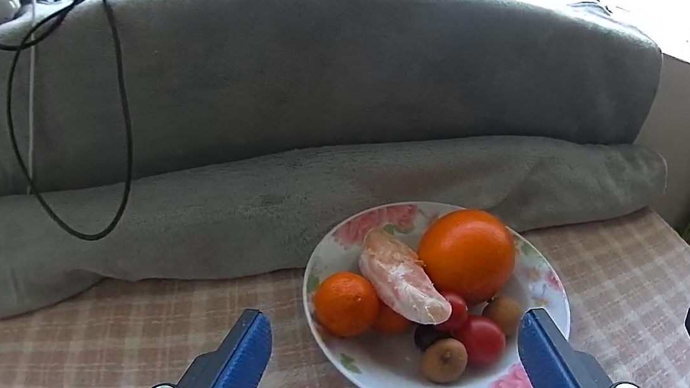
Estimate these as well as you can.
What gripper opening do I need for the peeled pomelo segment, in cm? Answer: 3.1 centimetres
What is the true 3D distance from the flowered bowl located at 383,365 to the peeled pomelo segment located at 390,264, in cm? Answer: 6.1 centimetres
